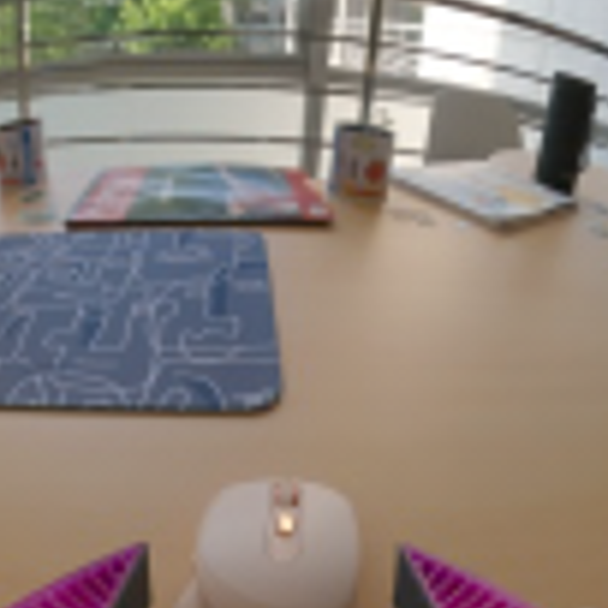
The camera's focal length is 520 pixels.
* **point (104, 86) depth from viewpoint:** 177.3 cm
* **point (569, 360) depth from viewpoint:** 37.1 cm
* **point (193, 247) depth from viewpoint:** 46.1 cm
